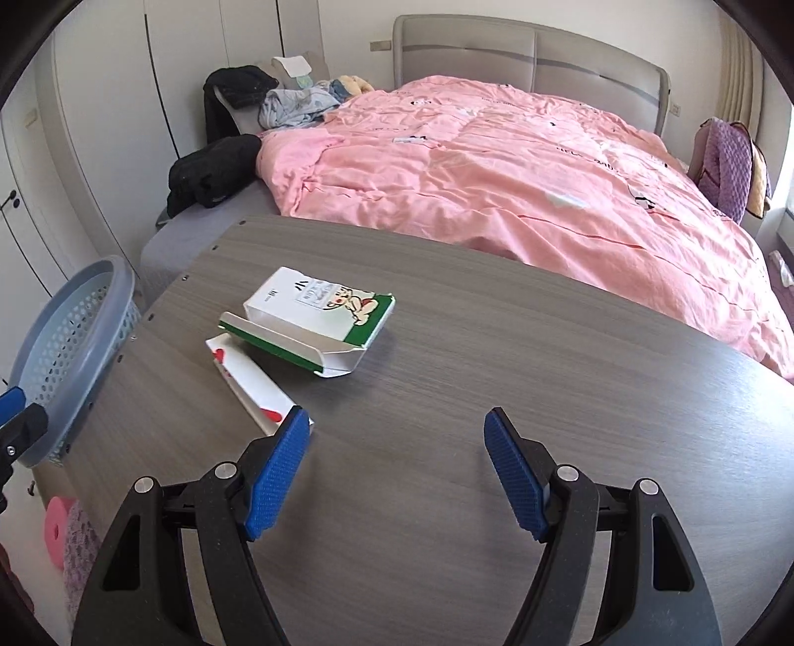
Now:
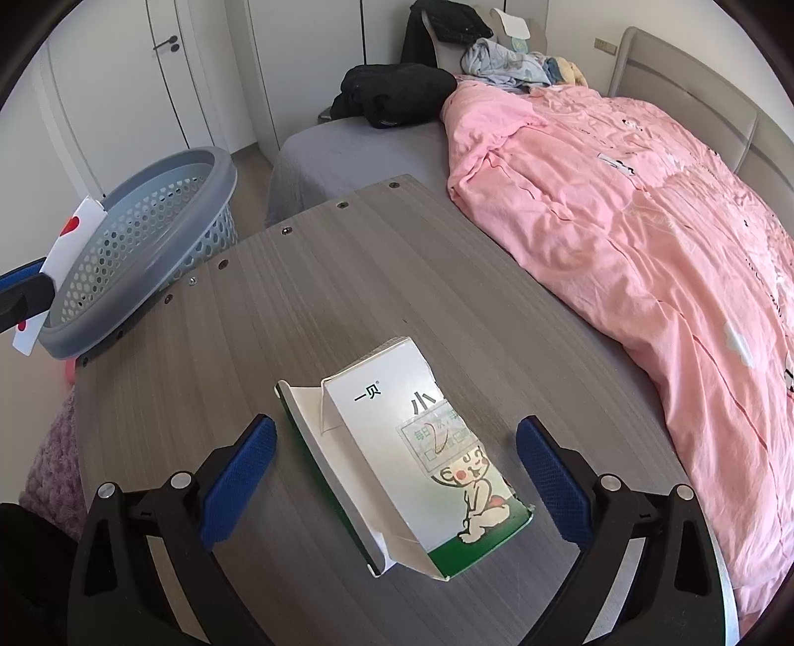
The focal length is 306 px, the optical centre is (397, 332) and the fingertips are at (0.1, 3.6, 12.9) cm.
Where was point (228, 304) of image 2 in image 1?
[166, 332]
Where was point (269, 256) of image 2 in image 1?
[181, 295]
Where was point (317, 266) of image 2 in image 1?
[215, 282]
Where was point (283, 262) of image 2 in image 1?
[192, 292]
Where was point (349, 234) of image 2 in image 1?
[228, 258]
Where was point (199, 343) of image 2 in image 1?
[157, 364]
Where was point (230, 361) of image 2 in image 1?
[183, 357]
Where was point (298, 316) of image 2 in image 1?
[218, 310]
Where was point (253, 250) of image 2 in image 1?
[168, 298]
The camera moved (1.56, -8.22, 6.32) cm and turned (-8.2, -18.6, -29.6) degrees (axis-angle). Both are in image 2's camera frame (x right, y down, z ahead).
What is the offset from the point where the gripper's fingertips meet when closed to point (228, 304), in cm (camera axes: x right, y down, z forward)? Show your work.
Same point in image 1: (166, 332)
Lens distortion: too large to triangulate
Depth by eye ≈ 15.6 cm
Right of the camera ≈ -9.7 cm
Down from the camera ≈ -1.6 cm
From the fingertips = (right, down, depth) - fingertips = (-9.7, -1.6, 15.6) - (0.1, 3.6, 12.9) = (-9.8, -5.2, 2.7) cm
Would closing now pinch that exact spot? no
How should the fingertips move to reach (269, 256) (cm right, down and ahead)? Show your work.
Same point in image 1: (181, 295)
Lens distortion: too large to triangulate
Depth by eye ≈ 17.3 cm
Right of the camera ≈ -7.9 cm
Down from the camera ≈ -4.7 cm
From the fingertips = (right, down, depth) - fingertips = (-7.9, -4.7, 17.3) - (0.1, 3.6, 12.9) = (-8.0, -8.3, 4.4) cm
Would closing now pinch that exact spot? no
